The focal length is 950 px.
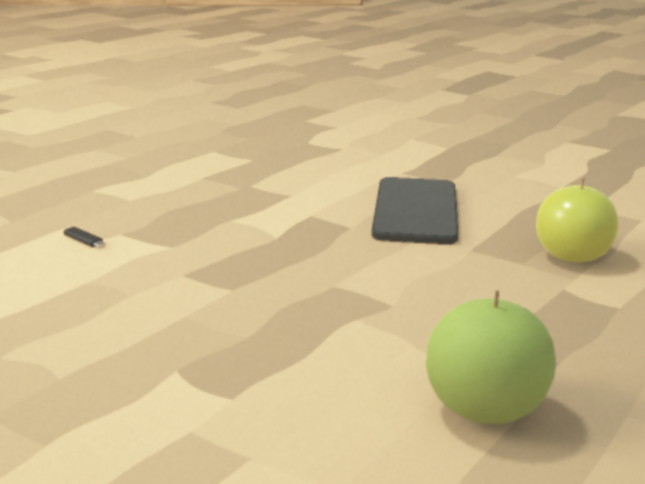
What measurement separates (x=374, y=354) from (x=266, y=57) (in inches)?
38.49

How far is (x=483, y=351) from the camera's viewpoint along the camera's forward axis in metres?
0.51

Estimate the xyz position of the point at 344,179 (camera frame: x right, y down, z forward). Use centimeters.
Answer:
(2.2, -6.4, 96.1)

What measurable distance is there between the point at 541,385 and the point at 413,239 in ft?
0.97

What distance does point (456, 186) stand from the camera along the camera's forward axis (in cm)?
94.7

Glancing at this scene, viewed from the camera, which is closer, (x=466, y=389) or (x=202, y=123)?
(x=466, y=389)

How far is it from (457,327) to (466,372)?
27mm

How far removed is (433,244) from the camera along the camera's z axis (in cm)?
80.3

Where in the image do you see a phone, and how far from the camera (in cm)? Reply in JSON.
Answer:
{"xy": [416, 211], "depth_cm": 85.3}

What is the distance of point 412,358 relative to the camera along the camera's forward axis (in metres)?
0.62

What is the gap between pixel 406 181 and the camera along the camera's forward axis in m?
0.93

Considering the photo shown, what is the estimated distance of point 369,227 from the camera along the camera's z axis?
0.84 m

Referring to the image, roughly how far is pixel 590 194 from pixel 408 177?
255 mm

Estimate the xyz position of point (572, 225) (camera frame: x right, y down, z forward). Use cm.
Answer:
(19.7, -1.3, 73.9)

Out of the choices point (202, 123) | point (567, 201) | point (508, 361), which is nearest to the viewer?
point (508, 361)

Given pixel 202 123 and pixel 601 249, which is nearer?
pixel 601 249

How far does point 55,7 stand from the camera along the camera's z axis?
1.93 meters

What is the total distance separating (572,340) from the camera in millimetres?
646
